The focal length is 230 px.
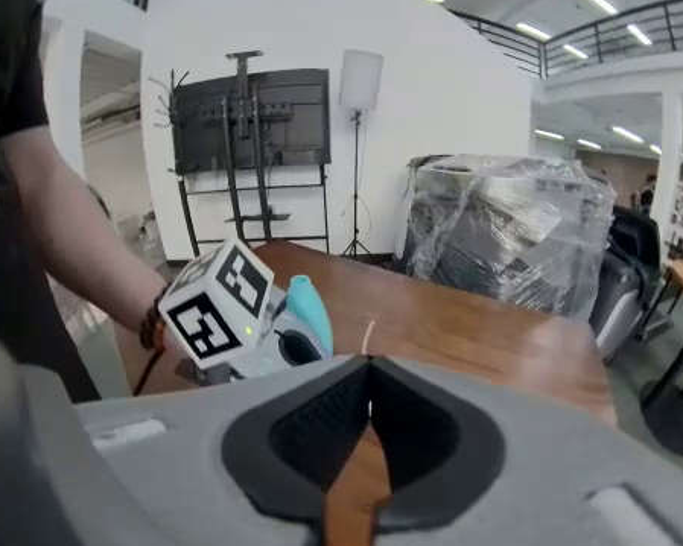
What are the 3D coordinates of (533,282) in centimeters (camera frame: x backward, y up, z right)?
(-52.0, -4.2, 53.6)

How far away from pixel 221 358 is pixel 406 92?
1993 millimetres

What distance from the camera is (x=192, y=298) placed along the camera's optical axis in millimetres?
157

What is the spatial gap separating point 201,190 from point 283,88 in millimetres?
989

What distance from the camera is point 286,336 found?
263 millimetres

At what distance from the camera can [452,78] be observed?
53.27 inches

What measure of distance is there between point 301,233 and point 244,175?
24.78 inches

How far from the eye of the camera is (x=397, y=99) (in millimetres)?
1419

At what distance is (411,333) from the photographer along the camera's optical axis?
1.337ft

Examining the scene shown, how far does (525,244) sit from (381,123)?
4.869ft

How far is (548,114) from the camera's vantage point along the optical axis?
8.666 ft

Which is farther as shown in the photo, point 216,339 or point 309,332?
point 309,332

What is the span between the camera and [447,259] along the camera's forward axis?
0.696 metres

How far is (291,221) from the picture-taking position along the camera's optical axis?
1.785 metres

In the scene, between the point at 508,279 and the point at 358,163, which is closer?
the point at 508,279

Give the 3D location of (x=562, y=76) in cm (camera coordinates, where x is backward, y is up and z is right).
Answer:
(-177.2, 298.4, 337.6)

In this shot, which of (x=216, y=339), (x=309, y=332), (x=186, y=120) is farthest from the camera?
(x=186, y=120)

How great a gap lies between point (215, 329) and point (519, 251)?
663mm

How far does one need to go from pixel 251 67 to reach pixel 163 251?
199.8 centimetres

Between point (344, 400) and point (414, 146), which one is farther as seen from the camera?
point (414, 146)

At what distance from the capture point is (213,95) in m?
1.203

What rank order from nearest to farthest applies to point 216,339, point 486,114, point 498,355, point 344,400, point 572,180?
point 344,400 → point 216,339 → point 498,355 → point 572,180 → point 486,114

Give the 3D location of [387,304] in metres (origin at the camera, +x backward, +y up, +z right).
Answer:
(-0.488, -0.070, 0.097)
